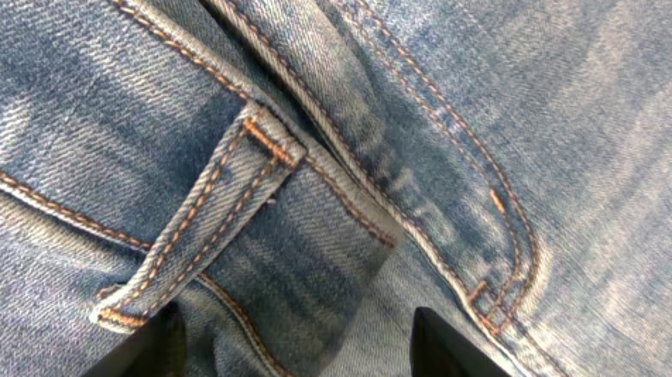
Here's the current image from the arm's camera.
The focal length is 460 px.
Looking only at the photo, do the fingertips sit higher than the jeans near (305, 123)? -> Nope.
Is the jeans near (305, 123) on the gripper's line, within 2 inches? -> Yep
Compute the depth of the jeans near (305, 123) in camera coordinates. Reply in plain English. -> It's about 4.1 inches away.
